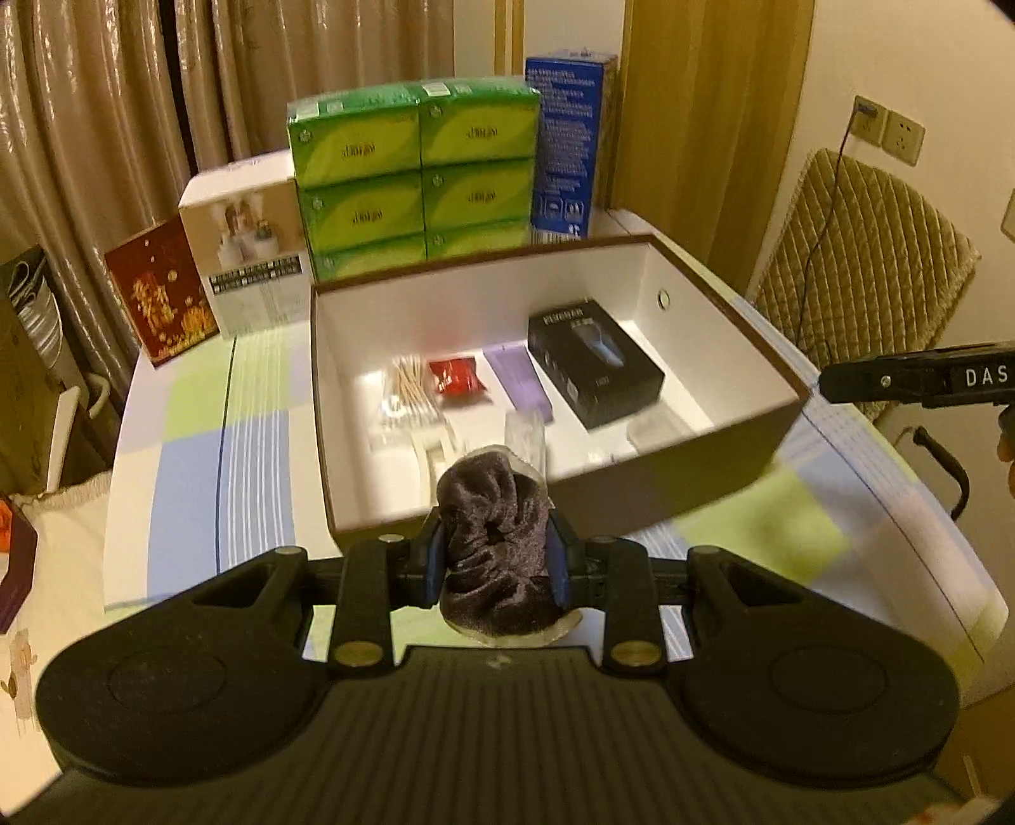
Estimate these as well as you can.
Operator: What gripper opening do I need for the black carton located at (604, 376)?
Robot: approx. 9 cm
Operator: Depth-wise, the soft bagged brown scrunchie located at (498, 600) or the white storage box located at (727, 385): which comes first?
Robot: the soft bagged brown scrunchie
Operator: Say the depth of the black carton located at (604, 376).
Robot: approx. 40 cm
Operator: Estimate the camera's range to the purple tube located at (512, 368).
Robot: approx. 46 cm
